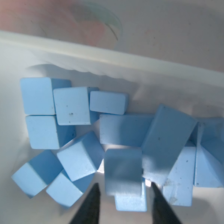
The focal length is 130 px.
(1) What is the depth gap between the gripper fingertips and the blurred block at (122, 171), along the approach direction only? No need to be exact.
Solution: Estimated 1 centimeter.
